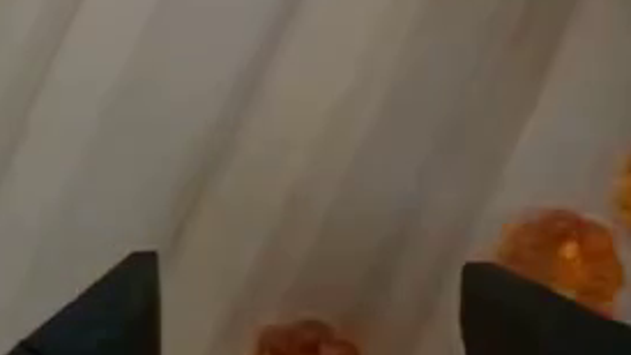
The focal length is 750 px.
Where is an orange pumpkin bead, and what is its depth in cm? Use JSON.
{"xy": [553, 247], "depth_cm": 13.8}
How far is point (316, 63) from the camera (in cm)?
13.9
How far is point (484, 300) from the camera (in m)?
0.100
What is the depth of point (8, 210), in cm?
13.5
